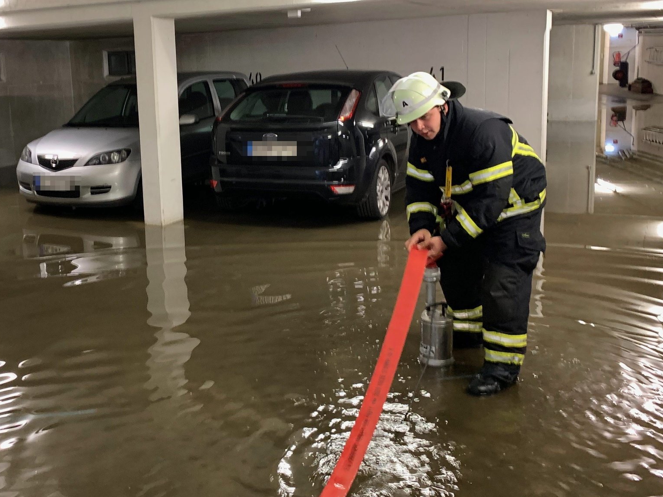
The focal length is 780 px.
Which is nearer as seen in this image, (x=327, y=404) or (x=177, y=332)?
(x=327, y=404)

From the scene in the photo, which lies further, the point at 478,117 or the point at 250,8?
the point at 250,8

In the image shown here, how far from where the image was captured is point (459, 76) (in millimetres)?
10517

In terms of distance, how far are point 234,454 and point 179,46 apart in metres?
10.4

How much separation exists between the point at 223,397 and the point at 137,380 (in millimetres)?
556

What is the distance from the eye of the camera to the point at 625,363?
446cm

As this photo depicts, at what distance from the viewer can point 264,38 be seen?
11.8m

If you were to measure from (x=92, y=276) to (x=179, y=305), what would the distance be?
1.14 m

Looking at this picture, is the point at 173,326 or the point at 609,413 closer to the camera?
the point at 609,413

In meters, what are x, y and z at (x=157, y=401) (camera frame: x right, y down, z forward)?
(-0.90, 0.79, 4.00)

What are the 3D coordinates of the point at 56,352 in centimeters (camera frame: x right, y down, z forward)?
(-168, 64, 470)

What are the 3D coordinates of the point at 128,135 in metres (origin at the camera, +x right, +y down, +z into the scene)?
(-2.29, -1.27, 8.67)

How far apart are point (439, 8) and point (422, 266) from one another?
578 centimetres

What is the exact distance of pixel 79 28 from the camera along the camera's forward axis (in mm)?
9822

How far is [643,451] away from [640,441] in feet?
0.31

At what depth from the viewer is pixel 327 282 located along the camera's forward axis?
6061 millimetres

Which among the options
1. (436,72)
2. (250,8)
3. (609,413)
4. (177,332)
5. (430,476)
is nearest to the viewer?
(430,476)

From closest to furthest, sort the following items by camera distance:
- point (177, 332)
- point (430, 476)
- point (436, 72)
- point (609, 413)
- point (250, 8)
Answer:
point (430, 476) < point (609, 413) < point (177, 332) < point (250, 8) < point (436, 72)

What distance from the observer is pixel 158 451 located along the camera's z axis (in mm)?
3478

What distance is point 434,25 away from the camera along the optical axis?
10.5 metres

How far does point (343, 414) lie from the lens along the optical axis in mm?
3856

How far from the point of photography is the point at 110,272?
6.43 metres

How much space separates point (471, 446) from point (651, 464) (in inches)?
29.3
